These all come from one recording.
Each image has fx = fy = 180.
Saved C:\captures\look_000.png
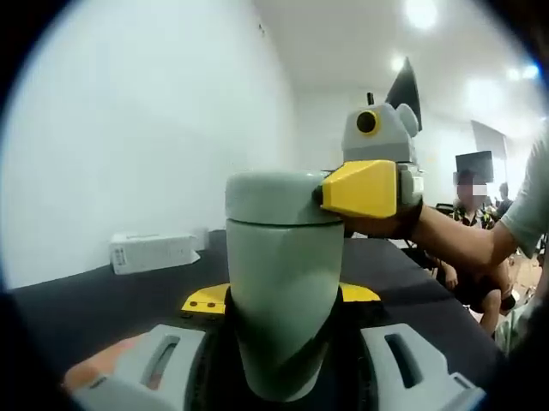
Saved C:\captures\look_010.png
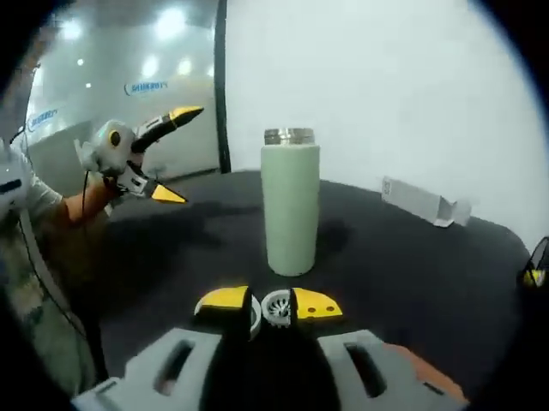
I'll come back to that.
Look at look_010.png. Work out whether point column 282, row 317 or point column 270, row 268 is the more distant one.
point column 270, row 268
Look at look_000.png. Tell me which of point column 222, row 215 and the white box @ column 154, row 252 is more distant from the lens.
point column 222, row 215
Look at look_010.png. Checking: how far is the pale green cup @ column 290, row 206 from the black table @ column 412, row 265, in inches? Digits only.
7.6
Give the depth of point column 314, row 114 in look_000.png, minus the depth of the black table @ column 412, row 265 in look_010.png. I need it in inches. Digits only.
81.8
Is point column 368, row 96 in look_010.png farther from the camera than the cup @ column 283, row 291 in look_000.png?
Yep.
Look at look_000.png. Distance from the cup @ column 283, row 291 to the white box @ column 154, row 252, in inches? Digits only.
13.1
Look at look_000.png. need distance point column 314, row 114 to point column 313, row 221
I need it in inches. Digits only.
101.4
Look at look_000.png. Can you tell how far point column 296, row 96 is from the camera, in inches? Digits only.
90.0
